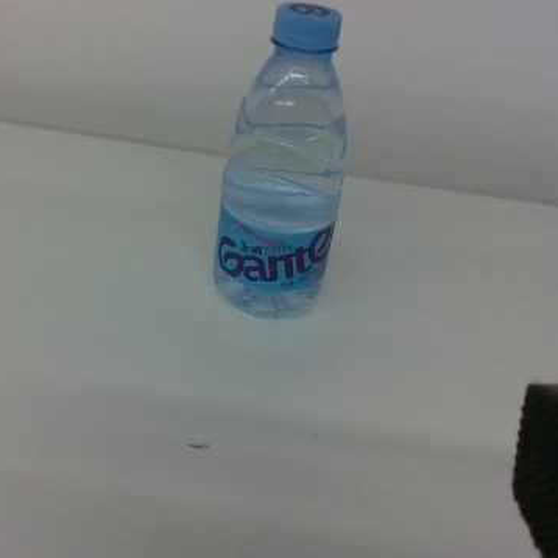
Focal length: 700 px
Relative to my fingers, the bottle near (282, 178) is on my right.
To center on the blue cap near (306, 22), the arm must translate right.
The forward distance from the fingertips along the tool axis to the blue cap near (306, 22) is 22.2cm.
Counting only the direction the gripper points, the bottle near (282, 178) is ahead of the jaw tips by 23.9cm.
